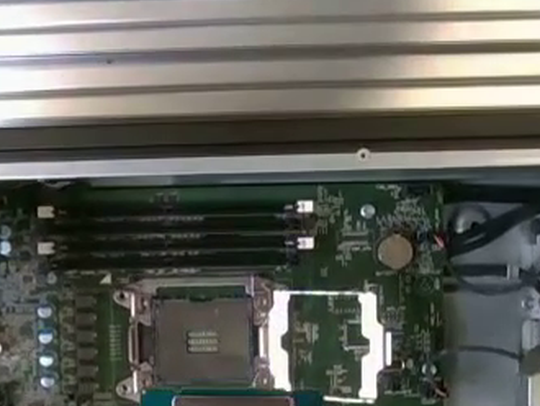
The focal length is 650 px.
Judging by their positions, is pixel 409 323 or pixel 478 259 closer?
pixel 409 323

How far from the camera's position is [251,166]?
236mm

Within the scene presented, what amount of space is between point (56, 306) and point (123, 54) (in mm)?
185

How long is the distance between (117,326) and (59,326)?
34mm

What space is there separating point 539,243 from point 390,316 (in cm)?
10.5

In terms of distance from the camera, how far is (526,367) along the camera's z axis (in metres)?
0.327

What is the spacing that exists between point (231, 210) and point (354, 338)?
4.14 inches

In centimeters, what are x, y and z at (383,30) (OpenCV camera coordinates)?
(6.3, -9.7, 39.4)

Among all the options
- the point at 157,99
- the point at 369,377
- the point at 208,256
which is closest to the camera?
the point at 157,99

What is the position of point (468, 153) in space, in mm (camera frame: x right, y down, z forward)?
(70, -17, 245)

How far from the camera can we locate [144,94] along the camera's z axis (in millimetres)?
239

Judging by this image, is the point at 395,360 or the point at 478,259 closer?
the point at 395,360

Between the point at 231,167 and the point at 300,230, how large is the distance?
0.150 m

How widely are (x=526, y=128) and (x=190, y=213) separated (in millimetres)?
193

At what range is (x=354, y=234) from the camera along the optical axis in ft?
1.282

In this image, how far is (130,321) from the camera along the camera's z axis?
37.1cm

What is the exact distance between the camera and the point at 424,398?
391mm

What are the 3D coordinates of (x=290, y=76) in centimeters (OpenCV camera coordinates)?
(0.7, -4.5, 24.6)

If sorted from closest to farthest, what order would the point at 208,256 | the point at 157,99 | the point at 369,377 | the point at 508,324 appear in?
the point at 157,99 → the point at 369,377 → the point at 208,256 → the point at 508,324

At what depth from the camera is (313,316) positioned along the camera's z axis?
1.265 feet

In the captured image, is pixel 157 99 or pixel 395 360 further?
pixel 395 360

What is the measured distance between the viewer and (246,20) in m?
0.390

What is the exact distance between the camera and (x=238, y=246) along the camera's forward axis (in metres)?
0.381
